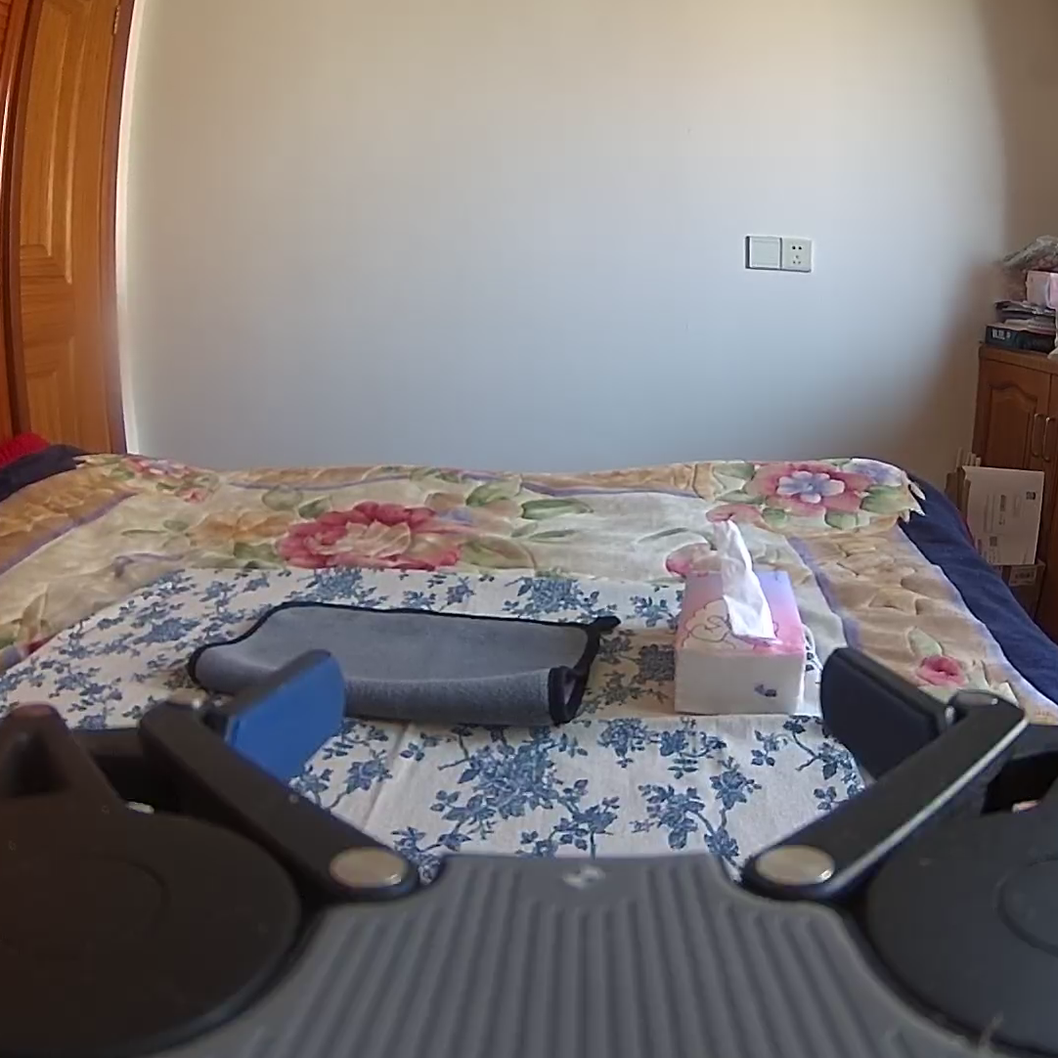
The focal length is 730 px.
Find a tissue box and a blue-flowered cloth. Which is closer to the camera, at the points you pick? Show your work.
Tissue box: at (725, 671), depth ≈ 46.9 cm
Blue-flowered cloth: at (638, 776), depth ≈ 41.2 cm
Compare the depths: 41.2 < 46.9
Closer: blue-flowered cloth
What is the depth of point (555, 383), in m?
1.844
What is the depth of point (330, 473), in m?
1.155
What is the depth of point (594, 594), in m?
0.696
